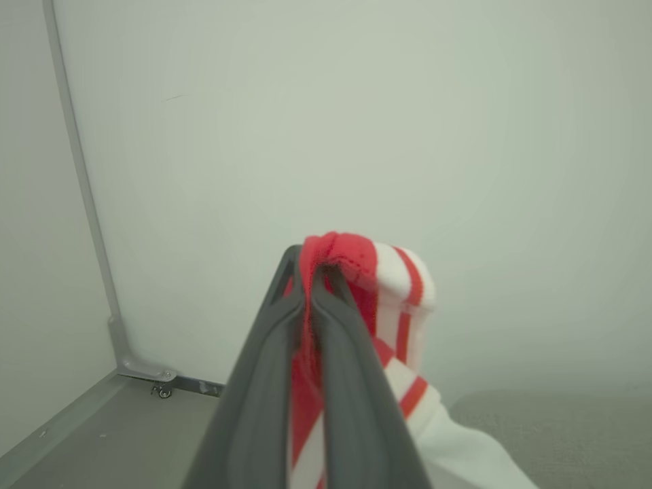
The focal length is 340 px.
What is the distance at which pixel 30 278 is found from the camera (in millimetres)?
798

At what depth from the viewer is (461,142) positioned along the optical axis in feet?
2.242

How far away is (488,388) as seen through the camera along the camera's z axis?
76.6cm

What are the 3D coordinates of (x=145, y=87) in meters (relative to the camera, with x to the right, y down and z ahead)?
(-0.461, -0.402, 0.844)

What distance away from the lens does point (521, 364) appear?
73.4 cm

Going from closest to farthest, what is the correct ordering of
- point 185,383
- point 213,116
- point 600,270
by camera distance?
point 600,270, point 213,116, point 185,383

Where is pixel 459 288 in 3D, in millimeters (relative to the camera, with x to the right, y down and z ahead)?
(282, 94, 739)

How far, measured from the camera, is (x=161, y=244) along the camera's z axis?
0.944 m

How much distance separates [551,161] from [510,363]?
41.3cm

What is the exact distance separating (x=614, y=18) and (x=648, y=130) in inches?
7.43

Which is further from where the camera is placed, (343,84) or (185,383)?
(185,383)

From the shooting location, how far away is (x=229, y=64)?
30.70 inches

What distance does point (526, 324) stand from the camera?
2.349ft

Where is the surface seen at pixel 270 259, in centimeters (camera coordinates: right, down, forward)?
(-13.8, 3.7, 83.2)

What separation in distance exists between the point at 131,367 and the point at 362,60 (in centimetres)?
113.3

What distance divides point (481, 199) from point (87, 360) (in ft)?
3.805

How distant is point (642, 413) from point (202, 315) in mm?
1046

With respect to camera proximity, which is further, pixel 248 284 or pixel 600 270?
pixel 248 284

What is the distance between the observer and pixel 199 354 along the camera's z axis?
99.0cm

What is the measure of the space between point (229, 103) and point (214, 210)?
26.0cm

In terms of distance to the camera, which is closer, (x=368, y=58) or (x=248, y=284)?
(x=368, y=58)

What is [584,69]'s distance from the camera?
60.9 cm

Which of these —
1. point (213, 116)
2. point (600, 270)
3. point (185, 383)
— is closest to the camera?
point (600, 270)
